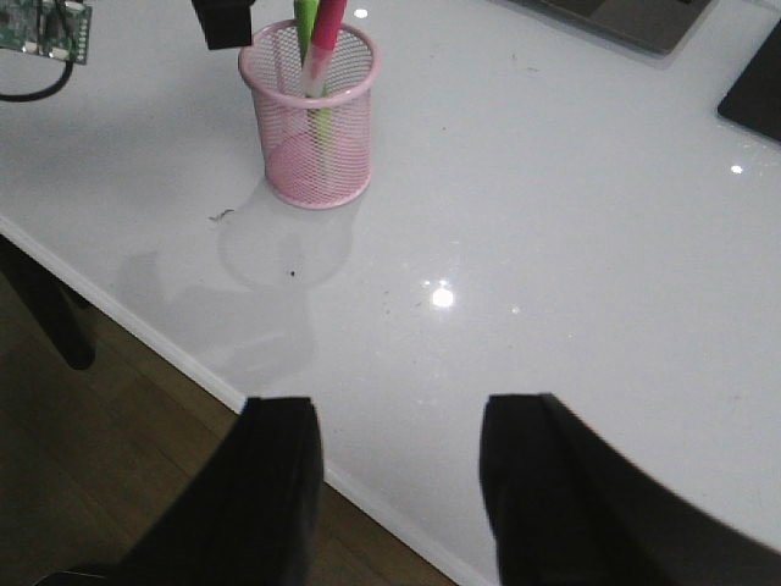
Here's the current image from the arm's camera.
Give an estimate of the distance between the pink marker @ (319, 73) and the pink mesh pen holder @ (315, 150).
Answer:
Just about 1.9in.
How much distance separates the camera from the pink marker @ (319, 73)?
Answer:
Roughly 15.0in.
